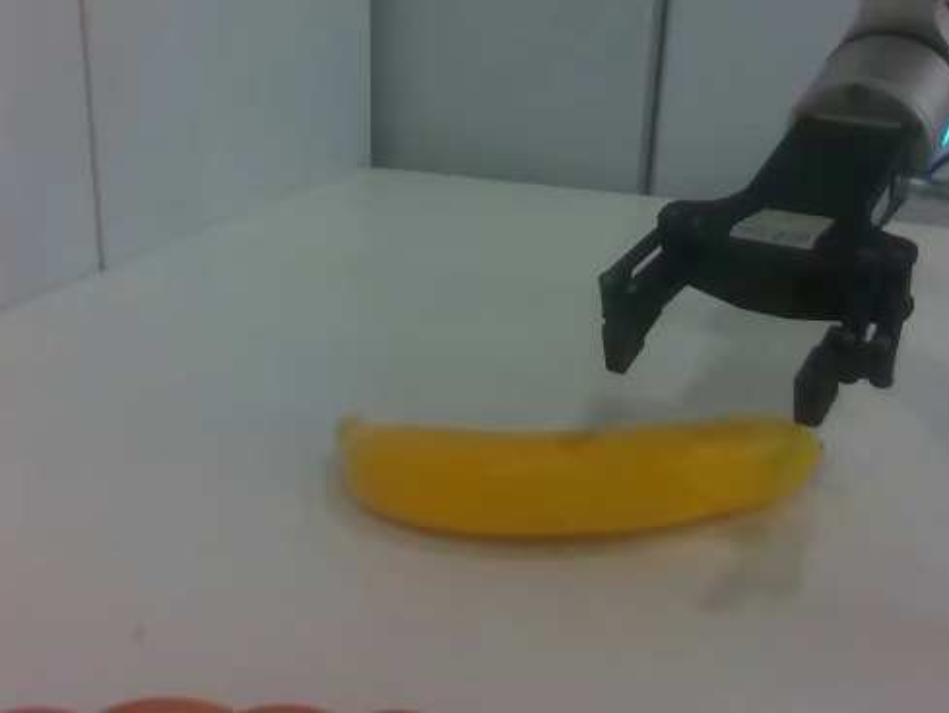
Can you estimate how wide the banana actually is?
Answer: 4.1 centimeters
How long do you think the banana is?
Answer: 18.0 centimeters
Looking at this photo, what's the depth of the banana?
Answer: 43.6 centimeters
